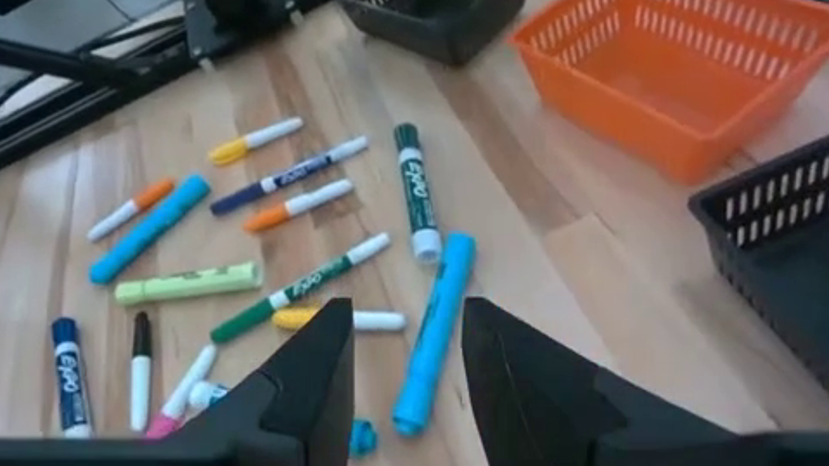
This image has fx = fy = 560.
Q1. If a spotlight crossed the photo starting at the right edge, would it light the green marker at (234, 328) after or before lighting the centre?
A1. after

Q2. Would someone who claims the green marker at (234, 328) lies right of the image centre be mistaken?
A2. yes

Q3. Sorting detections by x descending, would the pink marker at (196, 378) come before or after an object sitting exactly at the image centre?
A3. after

